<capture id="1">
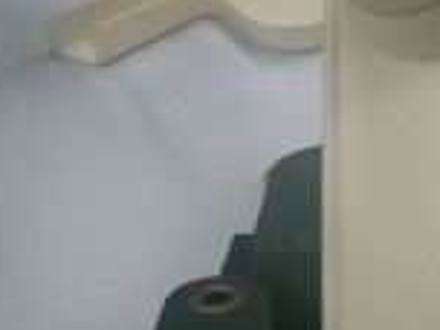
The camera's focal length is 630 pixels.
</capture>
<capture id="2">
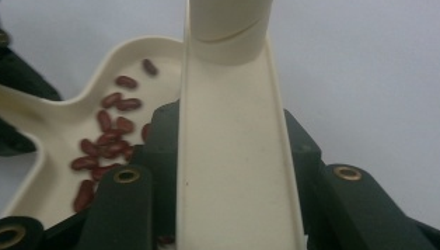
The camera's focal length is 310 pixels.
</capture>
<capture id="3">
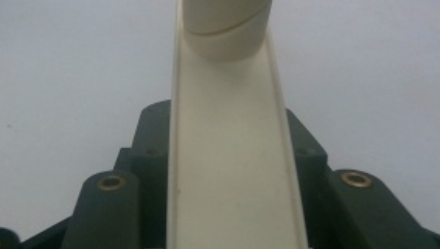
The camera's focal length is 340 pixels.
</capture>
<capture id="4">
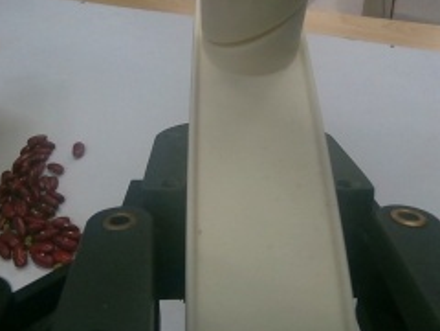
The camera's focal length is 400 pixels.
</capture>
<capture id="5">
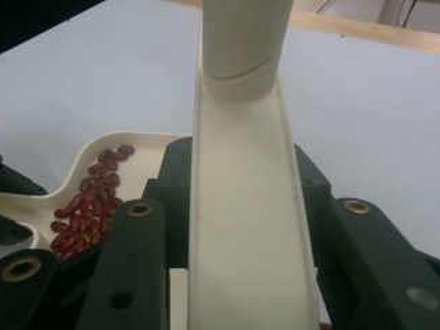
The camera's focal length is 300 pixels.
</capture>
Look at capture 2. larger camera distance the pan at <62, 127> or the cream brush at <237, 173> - The pan
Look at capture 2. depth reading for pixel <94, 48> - 9 inches
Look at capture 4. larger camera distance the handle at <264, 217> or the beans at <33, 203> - The beans
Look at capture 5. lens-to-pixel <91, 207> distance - 9 inches
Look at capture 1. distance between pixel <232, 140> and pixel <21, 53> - 6 inches
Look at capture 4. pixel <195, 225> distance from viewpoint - 3 inches
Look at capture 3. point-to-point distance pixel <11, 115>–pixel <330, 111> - 10 inches
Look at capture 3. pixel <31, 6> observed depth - 15 inches
